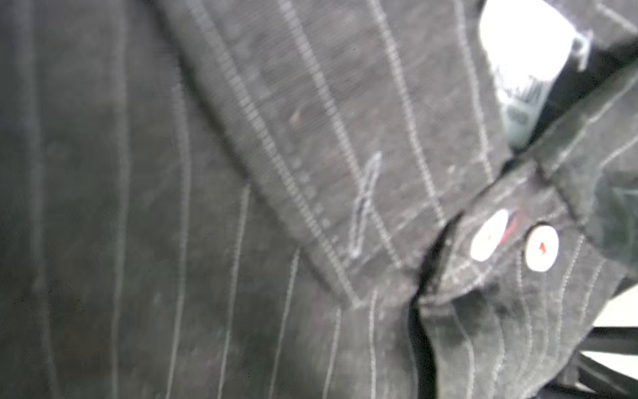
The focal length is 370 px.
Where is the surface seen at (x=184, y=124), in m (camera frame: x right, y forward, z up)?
(-0.025, 0.068, 0.013)

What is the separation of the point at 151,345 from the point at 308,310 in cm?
3.8

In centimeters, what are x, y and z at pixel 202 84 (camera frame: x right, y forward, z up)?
(-2.1, 6.4, 1.8)

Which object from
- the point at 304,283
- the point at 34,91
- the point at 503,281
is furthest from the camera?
the point at 503,281

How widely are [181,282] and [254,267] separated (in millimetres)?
17

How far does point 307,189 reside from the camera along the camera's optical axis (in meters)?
0.08

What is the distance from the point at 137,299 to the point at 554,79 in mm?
103

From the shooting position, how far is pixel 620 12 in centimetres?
10.0

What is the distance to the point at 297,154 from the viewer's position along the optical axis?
0.07 meters

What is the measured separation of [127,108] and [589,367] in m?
0.18

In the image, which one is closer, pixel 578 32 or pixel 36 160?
pixel 36 160

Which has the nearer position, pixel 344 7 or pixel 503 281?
pixel 344 7

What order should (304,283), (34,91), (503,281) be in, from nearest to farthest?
1. (34,91)
2. (304,283)
3. (503,281)

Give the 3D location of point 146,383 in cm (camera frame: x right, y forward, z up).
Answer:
(-4.0, 7.7, -4.0)

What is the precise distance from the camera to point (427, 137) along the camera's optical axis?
0.08 meters

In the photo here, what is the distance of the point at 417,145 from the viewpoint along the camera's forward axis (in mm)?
81

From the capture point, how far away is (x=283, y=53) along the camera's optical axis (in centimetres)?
6.6

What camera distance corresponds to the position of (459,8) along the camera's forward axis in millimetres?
79

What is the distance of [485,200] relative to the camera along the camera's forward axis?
94 millimetres

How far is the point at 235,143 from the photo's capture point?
0.07m

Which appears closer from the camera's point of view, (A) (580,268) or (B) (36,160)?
(B) (36,160)

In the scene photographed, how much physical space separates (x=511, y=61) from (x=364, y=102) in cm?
3.6

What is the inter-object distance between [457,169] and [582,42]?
4.0cm
